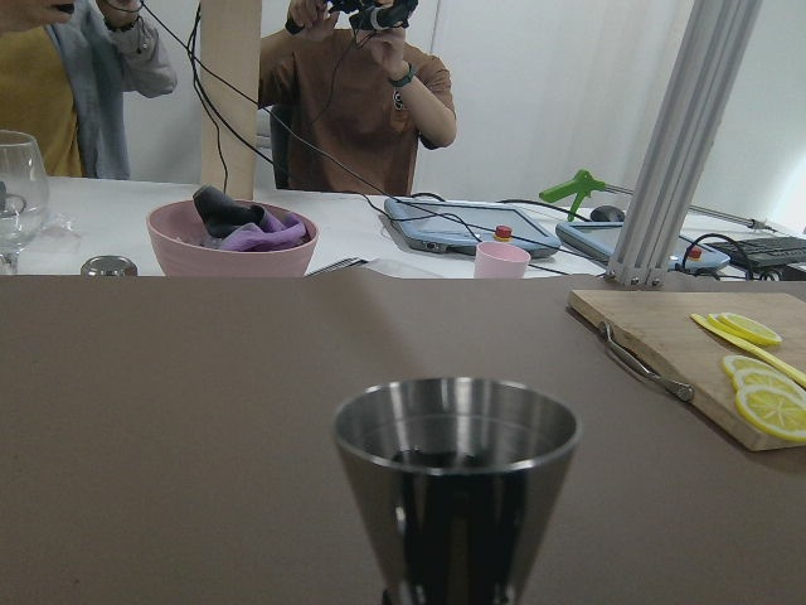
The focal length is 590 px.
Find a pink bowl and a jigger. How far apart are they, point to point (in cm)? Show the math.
Pink bowl: at (174, 223), depth ~ 71.5 cm
Jigger: at (412, 437), depth ~ 20.2 cm
Offset across the image ~ 31.8 cm
Depth offset = 71.5 - 20.2 = 51.3 cm
Straight-line distance = sqrt(offset across the image**2 + depth offset**2) = sqrt(31.8**2 + 51.3**2) = 60.4 cm
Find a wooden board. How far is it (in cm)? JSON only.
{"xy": [650, 322], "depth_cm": 56.0}
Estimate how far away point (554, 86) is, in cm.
273.5
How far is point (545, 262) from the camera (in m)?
1.056
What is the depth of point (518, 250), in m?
0.840
